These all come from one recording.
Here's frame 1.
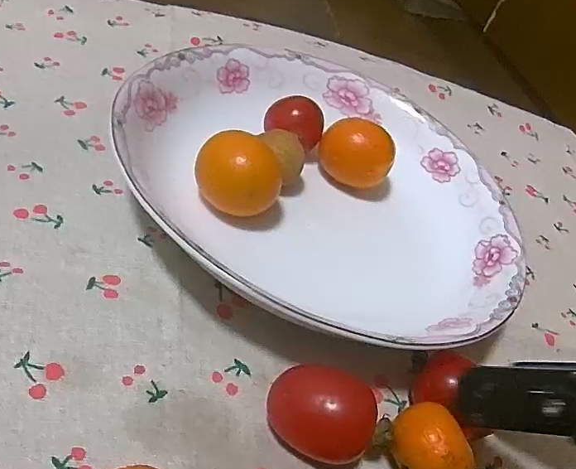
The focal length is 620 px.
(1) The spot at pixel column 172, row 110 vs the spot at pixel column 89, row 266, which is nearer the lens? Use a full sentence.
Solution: When the spot at pixel column 172, row 110 and the spot at pixel column 89, row 266 are compared by distance to the camera, the closer is the spot at pixel column 89, row 266.
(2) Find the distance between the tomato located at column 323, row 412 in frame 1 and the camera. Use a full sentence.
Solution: As far as I can tell, the tomato located at column 323, row 412 in frame 1 is 184 mm from the camera.
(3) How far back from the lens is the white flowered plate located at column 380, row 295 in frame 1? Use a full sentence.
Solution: The white flowered plate located at column 380, row 295 in frame 1 lies at roughly 258 mm from the camera.
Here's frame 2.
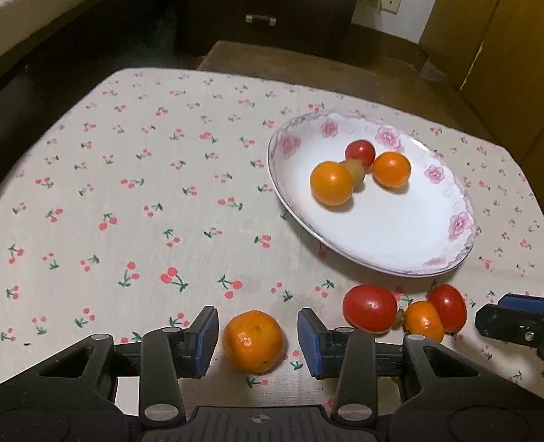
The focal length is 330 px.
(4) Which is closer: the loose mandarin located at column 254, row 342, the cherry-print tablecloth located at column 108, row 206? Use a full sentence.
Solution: Comparing the loose mandarin located at column 254, row 342 with the cherry-print tablecloth located at column 108, row 206, the nearer to the camera is the loose mandarin.
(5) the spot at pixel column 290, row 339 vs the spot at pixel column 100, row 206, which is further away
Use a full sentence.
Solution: Comparing the spot at pixel column 290, row 339 with the spot at pixel column 100, row 206, the object at greater depth is the spot at pixel column 100, row 206.
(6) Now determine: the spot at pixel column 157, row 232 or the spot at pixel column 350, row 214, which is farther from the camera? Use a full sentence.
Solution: Of the spot at pixel column 157, row 232 and the spot at pixel column 350, row 214, the more distant from the viewpoint is the spot at pixel column 350, row 214.
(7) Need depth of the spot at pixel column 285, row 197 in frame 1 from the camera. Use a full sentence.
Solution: The z-distance from the camera to the spot at pixel column 285, row 197 in frame 1 is 279 mm.
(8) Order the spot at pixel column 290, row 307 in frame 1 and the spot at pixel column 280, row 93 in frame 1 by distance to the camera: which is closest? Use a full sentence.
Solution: The spot at pixel column 290, row 307 in frame 1 and the spot at pixel column 280, row 93 in frame 1 differ in depth, and the closer of them is the spot at pixel column 290, row 307 in frame 1.
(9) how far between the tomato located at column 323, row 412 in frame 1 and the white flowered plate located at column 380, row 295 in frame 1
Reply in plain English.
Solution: Straight-line distance, the tomato located at column 323, row 412 in frame 1 to the white flowered plate located at column 380, row 295 in frame 1: 84 mm.
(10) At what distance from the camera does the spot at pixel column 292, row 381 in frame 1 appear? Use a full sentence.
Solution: The z-distance from the camera to the spot at pixel column 292, row 381 in frame 1 is 192 mm.
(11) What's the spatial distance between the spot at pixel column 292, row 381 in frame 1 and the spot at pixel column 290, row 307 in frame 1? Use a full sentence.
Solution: A straight line from the spot at pixel column 292, row 381 in frame 1 to the spot at pixel column 290, row 307 in frame 1 would be 23 mm long.
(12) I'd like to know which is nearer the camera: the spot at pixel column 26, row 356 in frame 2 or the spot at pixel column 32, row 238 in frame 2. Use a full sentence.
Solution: Looking at the spot at pixel column 26, row 356 in frame 2 and the spot at pixel column 32, row 238 in frame 2, what sits nearer the lens is the spot at pixel column 26, row 356 in frame 2.
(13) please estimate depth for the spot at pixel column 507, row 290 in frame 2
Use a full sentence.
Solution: The picture puts the spot at pixel column 507, row 290 in frame 2 at a depth of 250 mm.
